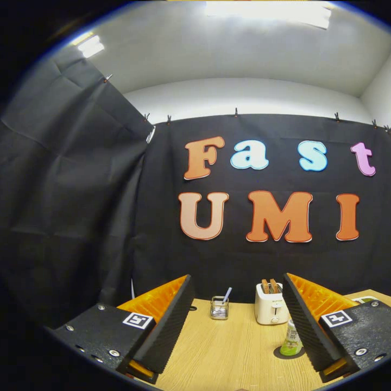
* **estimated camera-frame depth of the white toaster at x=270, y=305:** 42.9cm.
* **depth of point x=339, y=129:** 84.1cm.
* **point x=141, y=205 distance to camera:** 103.2cm.
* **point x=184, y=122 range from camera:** 127.5cm.
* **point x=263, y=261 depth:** 73.8cm.
